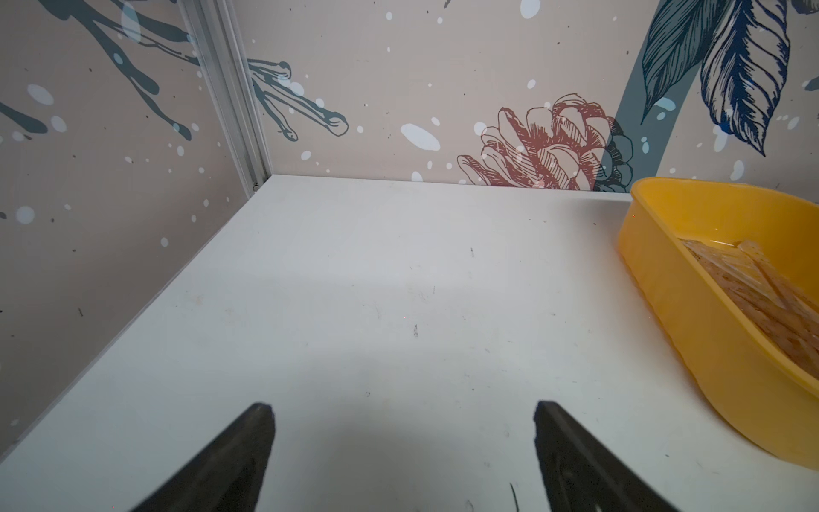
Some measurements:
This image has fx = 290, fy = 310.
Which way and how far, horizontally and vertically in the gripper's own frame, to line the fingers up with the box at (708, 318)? It's 0.202 m right and 0.036 m down in the gripper's frame.
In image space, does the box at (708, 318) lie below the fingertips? No.
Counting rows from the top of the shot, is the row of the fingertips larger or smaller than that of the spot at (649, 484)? The row number is smaller for the fingertips.
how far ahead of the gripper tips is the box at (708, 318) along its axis About 0.088 m along the axis.
